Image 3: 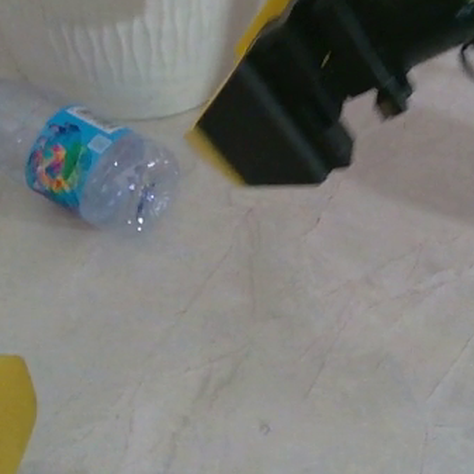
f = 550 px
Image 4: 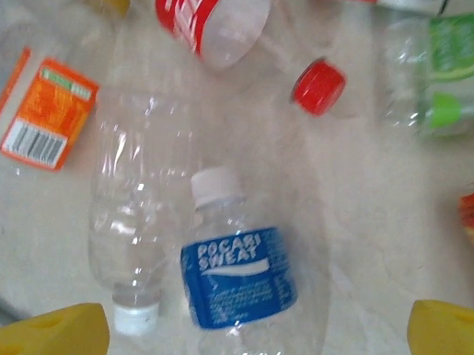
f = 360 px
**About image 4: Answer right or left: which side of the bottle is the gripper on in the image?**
left

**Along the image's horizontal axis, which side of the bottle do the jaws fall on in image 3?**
right

